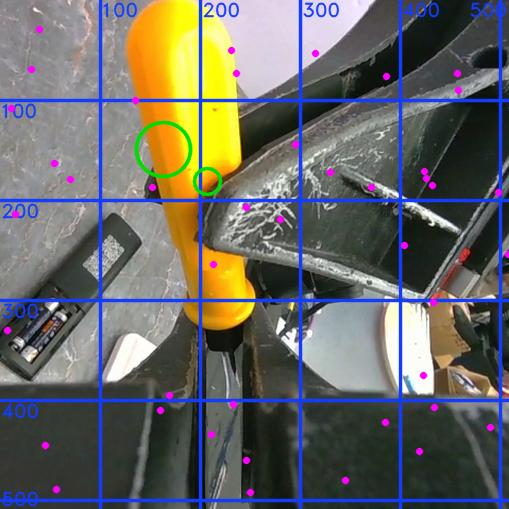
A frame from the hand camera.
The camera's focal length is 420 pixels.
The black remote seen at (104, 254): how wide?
Best guess: 37 millimetres.
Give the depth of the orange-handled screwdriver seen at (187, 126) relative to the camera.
Depth: 67 millimetres.
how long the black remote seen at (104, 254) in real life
around 148 millimetres
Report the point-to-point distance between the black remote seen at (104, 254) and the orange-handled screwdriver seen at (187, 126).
roughly 297 millimetres
